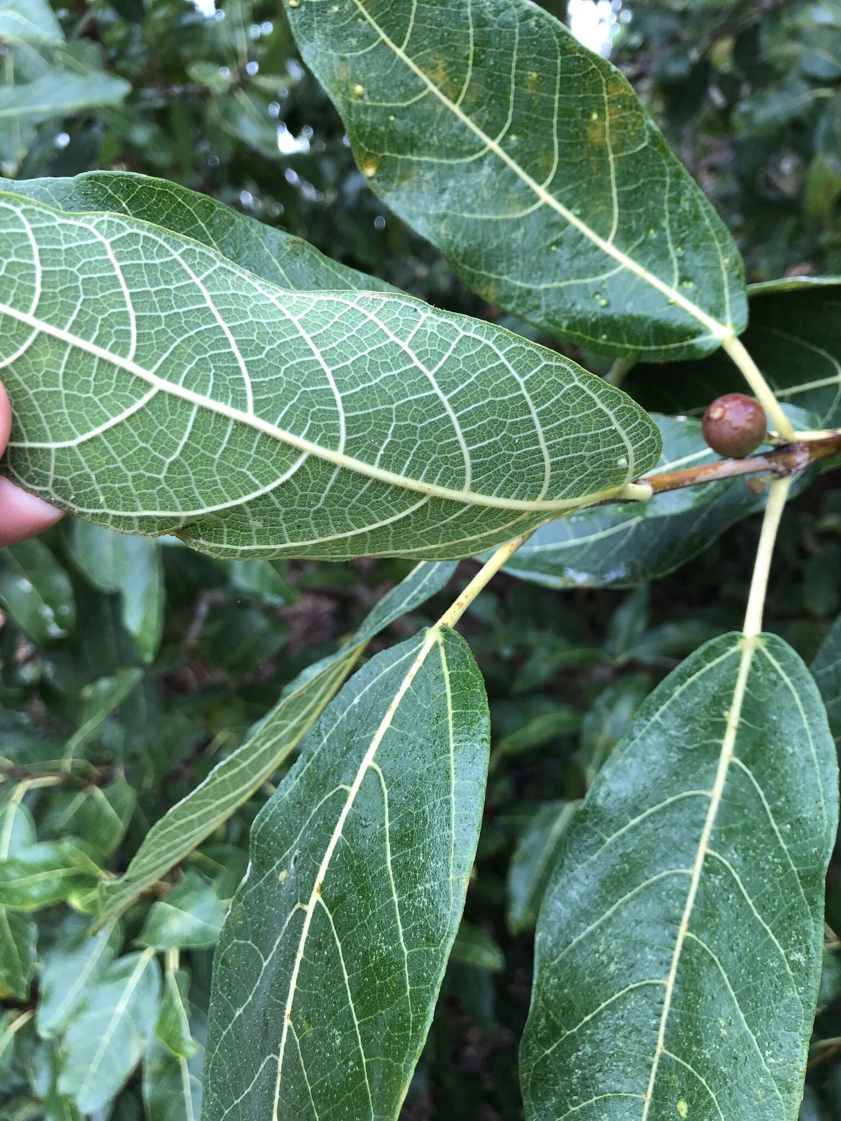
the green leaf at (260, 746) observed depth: 17 cm
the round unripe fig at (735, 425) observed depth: 16 cm
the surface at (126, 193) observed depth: 15 cm
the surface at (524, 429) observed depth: 13 cm
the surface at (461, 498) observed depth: 14 cm
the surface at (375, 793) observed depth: 15 cm
